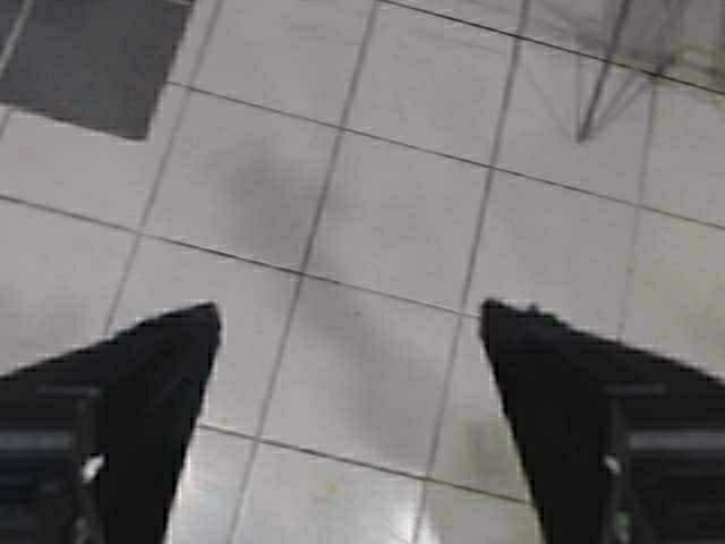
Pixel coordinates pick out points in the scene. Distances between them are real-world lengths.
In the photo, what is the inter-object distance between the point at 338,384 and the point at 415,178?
1.255 feet

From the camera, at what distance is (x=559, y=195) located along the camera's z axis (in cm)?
132.0

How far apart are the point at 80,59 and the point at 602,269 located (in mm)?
970

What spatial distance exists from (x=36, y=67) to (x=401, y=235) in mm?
687

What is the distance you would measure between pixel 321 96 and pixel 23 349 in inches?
25.56

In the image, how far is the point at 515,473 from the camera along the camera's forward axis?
47.72 inches

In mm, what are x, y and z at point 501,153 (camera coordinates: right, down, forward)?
(246, -250, 1330)

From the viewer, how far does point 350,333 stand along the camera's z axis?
122.9 centimetres

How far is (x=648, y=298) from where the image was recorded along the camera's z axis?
50.61 inches

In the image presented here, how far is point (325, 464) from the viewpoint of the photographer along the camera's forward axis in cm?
118.0

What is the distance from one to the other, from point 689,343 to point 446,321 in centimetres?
41.8

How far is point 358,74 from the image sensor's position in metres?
1.342

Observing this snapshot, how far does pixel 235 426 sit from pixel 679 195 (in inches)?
34.30

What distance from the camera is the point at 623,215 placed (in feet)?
4.334

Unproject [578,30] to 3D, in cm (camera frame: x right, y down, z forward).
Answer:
(40.3, -49.4, 139.8)

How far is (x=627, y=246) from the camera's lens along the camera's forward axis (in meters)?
1.307

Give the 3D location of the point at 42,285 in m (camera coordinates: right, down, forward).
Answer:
(-0.513, -0.015, 1.205)

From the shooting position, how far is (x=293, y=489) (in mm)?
1169
